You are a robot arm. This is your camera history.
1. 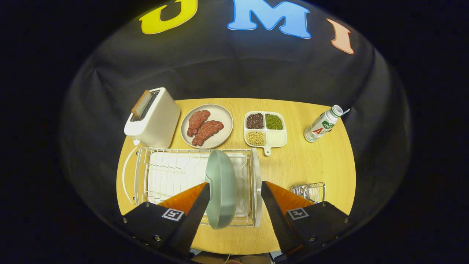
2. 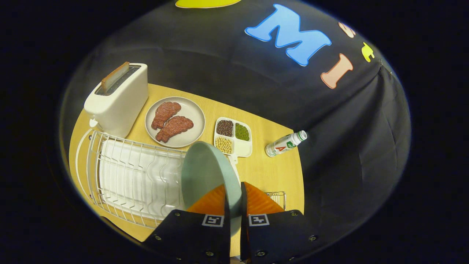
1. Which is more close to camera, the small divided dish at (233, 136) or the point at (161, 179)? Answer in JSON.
{"answer": "point at (161, 179)"}
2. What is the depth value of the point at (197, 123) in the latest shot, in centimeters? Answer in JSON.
{"answer_cm": 39.9}
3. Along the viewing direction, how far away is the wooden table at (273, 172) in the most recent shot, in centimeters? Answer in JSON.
{"answer_cm": 48.9}
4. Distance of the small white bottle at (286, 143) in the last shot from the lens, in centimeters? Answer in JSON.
{"answer_cm": 42.3}
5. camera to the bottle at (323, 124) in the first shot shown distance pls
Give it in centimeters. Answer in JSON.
{"answer_cm": 30.8}
